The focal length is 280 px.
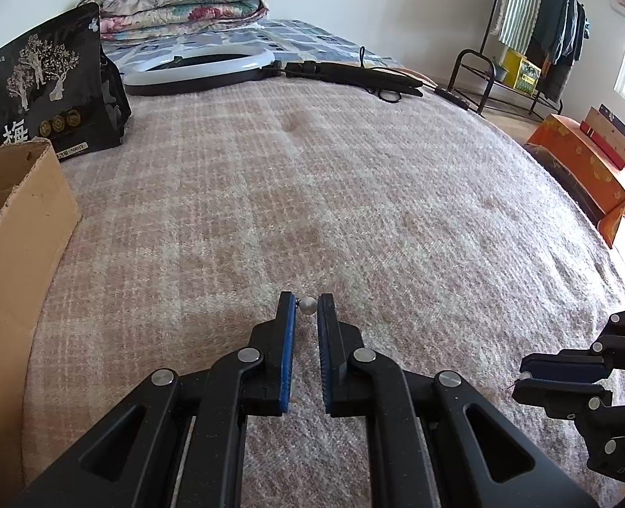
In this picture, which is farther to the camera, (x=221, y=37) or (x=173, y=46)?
(x=221, y=37)

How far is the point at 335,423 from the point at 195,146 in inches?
8.78

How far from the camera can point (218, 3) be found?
0.627 metres

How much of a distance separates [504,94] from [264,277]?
2.697m

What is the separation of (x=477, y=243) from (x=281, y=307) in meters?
0.154

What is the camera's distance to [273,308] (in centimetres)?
13.3

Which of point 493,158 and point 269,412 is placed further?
point 493,158

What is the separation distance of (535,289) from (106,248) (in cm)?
29.7

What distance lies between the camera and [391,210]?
188 millimetres

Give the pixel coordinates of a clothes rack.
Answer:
[529,35]

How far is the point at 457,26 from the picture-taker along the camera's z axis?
129.1 cm

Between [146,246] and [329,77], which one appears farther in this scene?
[329,77]

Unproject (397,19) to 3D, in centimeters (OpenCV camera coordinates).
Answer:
(55.0, -144.0, 121.2)

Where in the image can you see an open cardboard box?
(10,234)

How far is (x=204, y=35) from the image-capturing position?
0.639m

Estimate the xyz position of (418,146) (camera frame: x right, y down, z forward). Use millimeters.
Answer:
(109, -108, 255)

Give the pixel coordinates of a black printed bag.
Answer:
(36, 90)

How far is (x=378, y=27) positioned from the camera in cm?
124.5

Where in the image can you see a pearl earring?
[308,306]

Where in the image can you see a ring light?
(199, 70)

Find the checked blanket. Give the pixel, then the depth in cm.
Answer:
[348,198], 18.8 cm

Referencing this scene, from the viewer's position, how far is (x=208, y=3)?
0.616m

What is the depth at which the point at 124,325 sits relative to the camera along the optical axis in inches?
4.45
